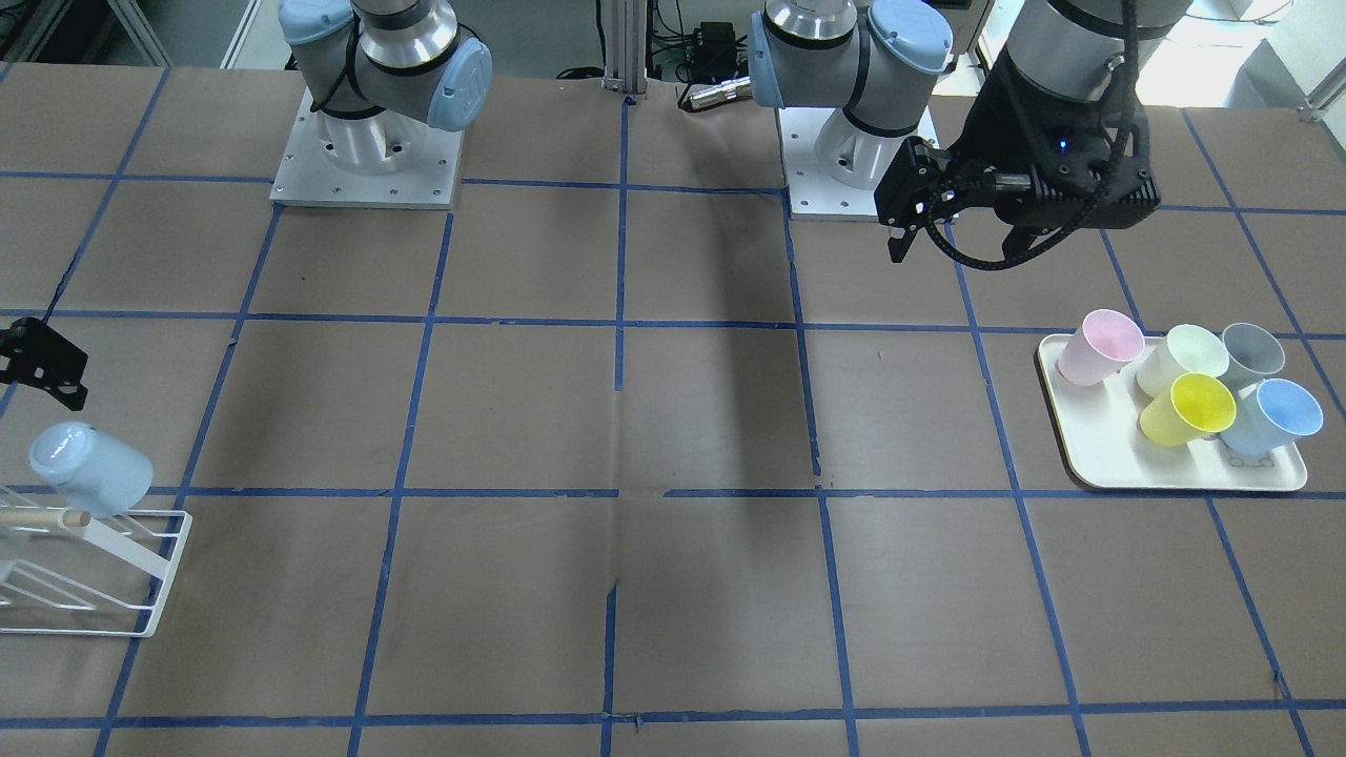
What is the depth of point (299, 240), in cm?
101.9
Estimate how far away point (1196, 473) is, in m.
0.895
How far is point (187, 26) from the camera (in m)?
2.489
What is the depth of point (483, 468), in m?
0.863
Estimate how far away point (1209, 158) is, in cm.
117.3
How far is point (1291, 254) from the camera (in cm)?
109.0
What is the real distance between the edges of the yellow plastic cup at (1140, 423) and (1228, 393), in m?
0.099
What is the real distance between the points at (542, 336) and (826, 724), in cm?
56.3
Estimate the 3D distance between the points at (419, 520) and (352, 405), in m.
0.181
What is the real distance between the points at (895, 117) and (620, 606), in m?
0.732
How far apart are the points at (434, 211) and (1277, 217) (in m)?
1.262
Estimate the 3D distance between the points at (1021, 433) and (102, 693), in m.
1.042
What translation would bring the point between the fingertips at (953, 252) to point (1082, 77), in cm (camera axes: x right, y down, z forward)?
0.2, -6.2, -17.8
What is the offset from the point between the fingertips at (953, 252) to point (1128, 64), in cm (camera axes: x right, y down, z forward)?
1.8, -6.3, -19.2
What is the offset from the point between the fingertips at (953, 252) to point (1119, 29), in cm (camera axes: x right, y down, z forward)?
0.7, -7.5, -20.2
